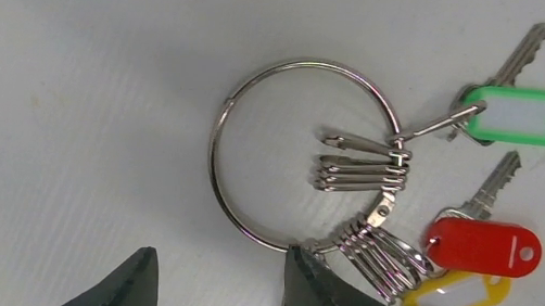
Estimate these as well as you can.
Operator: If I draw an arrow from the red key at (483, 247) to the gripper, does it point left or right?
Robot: Left
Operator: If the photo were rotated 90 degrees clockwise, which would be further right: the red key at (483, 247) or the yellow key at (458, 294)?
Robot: The red key
